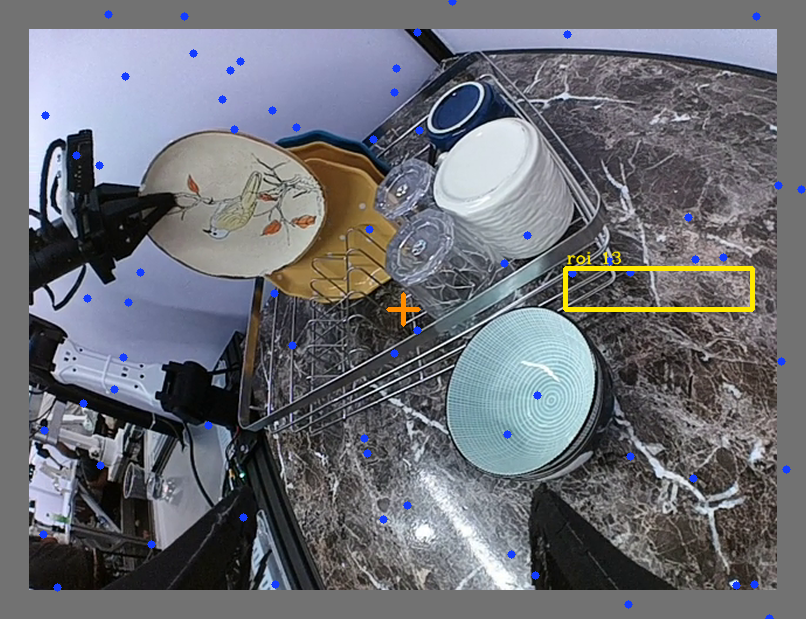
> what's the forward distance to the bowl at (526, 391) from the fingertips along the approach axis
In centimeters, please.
16.6
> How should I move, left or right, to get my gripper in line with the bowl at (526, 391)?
right
